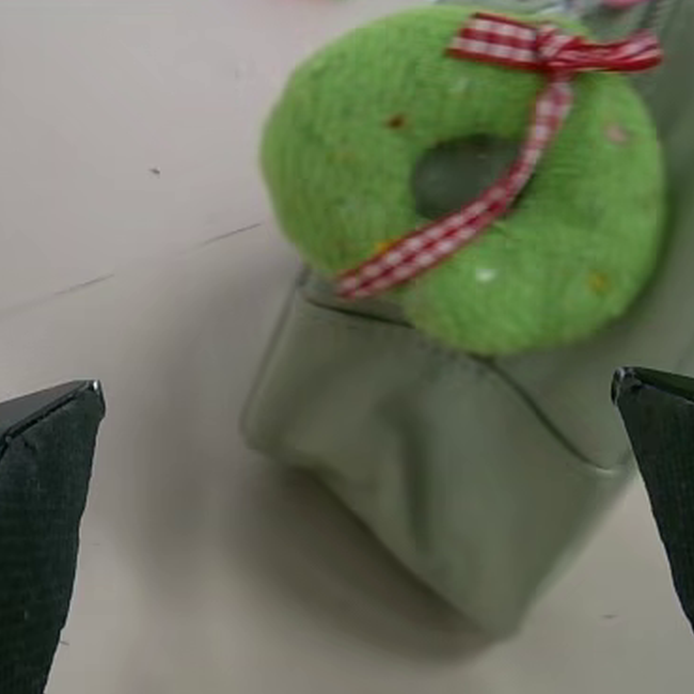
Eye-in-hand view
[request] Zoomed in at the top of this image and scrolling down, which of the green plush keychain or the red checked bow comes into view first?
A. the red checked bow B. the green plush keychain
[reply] A.
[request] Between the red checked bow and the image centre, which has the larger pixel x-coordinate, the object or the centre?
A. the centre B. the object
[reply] B.
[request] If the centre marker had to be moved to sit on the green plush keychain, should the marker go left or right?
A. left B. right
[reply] B.
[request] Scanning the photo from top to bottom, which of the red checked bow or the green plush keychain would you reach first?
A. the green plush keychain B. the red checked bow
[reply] B.
